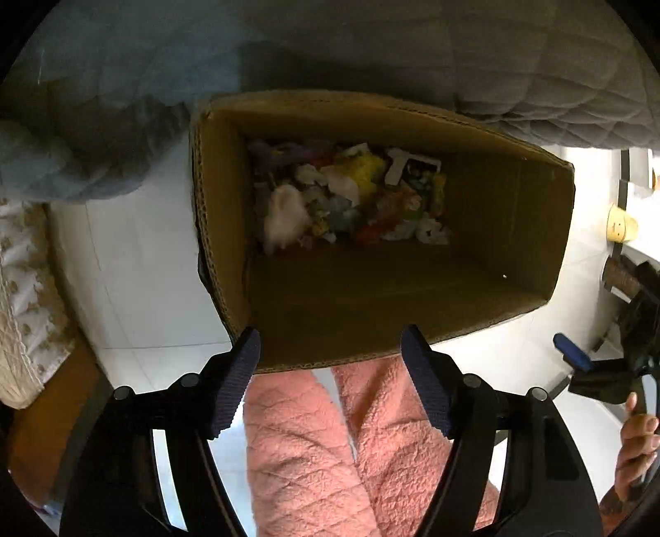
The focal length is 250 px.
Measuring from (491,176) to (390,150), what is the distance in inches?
7.33

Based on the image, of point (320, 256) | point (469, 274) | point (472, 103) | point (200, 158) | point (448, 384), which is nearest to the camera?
point (448, 384)

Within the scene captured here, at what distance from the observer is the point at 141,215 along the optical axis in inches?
16.53

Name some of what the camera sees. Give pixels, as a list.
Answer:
- grey quilted cover (536, 74)

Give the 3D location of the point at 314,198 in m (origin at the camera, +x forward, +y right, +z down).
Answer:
(0.419, -0.029, -0.118)

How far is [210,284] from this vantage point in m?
0.142

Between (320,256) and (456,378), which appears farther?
(320,256)

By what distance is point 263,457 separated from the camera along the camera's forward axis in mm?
280

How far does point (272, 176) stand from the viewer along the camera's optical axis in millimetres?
394

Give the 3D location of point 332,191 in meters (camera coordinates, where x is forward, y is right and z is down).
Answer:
(0.421, 0.001, -0.131)

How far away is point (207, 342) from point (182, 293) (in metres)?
0.147

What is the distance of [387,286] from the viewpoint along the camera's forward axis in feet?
1.022

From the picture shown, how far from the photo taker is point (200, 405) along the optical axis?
6.6 cm

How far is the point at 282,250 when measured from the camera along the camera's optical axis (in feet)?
1.399

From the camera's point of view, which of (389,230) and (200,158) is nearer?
(200,158)

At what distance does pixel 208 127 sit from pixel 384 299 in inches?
9.42

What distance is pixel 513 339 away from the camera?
92.7 cm

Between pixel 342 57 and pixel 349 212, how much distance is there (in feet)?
1.102
